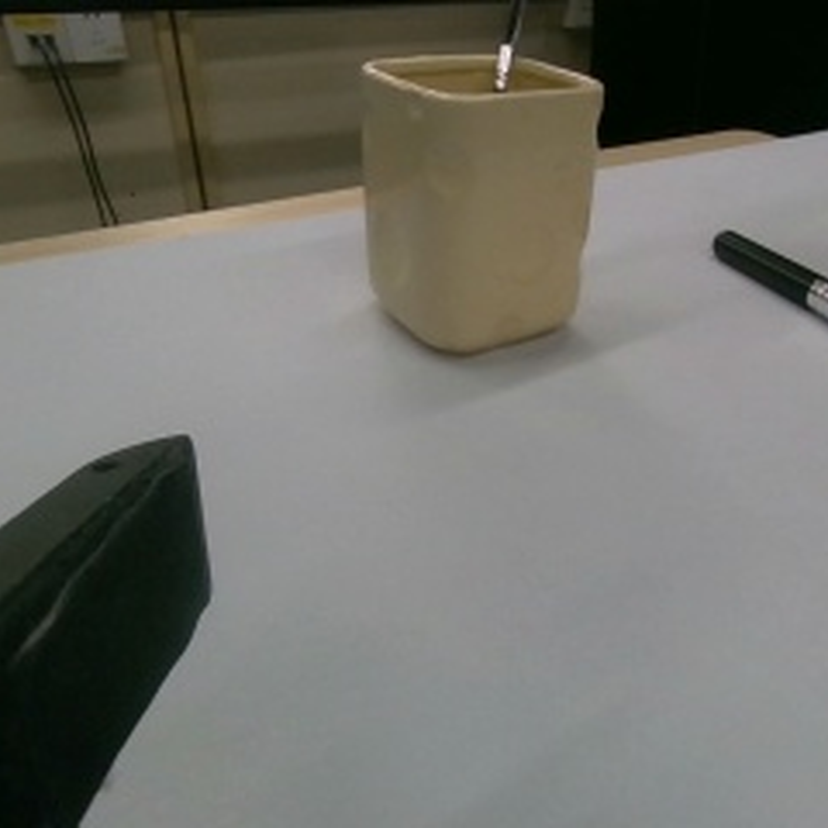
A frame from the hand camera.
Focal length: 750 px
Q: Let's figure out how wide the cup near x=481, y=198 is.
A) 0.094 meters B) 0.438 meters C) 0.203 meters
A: A
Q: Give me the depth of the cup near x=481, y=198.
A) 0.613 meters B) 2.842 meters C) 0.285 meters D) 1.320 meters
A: C
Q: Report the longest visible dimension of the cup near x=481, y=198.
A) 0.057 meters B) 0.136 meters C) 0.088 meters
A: B
